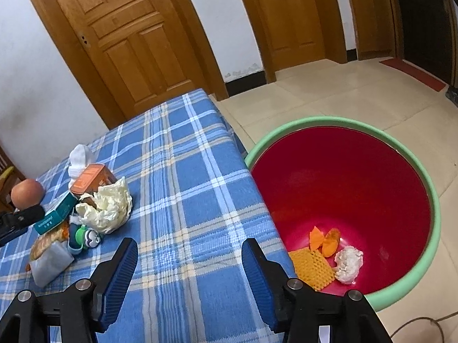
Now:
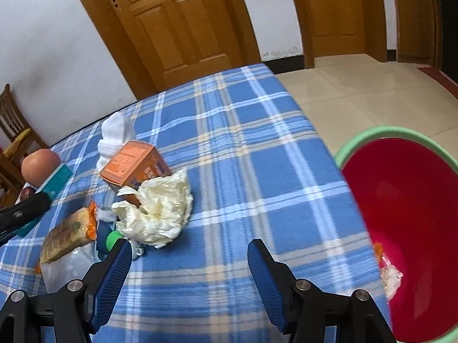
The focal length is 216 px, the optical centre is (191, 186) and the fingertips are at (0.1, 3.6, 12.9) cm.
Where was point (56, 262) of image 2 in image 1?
[41, 257]
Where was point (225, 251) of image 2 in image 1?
[153, 230]
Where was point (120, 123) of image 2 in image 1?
[82, 152]
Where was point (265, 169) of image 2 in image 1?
[185, 171]
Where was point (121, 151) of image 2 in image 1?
[84, 172]
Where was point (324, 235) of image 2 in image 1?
[224, 209]
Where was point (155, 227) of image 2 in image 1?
[102, 215]
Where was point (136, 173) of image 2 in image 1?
[93, 185]
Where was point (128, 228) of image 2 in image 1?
[84, 217]
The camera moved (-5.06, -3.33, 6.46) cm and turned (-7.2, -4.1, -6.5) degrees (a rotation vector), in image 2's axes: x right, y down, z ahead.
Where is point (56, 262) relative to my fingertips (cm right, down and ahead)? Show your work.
In image 1: (41, 257)
Lens distortion: significant, but it mostly cancels in the depth
Corrected for the turn = (41, 257) rotated by (7.2, 4.1, 6.5) degrees = (61, 210)
Parallax in y = 210 - 262 = -52 px
Pixels from centre = 210 - 186 = 24 px
Depth = (focal length · move down - pixels from centre · move ahead) / parallax = (216 · (-3.33) - 24 · 6.46) / (-52) = (-719.28 - 155.04) / (-52) = -874.32 / (-52) = 16.8 cm
Right of the camera ≈ -12.9 cm
Down from the camera ≈ 7.2 cm
Offset = (right, down, depth) - fingertips = (-12.9, 7.2, 16.8) - (0.1, 3.6, 12.9) = (-13.0, 3.6, 3.9) cm
Between the fingers? no
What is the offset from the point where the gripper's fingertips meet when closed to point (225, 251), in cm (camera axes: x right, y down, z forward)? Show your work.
In image 1: (153, 230)
Lens distortion: small
Corrected for the turn = (153, 230) rotated by (7.2, 4.1, 6.5) degrees = (166, 198)
Parallax in x = 166 - 225 = -59 px
Pixels from centre = 166 - 191 = -25 px
Depth = (focal length · move right - pixels from centre · move ahead) / parallax = (216 · (-5.06) - (-25) · 6.46) / (-59) = (-1092.96 - (-161.5)) / (-59) = -931.46 / (-59) = 15.8 cm
Right of the camera ≈ 2.6 cm
Down from the camera ≈ 4.9 cm
Offset = (right, down, depth) - fingertips = (2.6, 4.9, 15.8) - (0.1, 3.6, 12.9) = (2.5, 1.3, 2.9) cm
Between the fingers? no
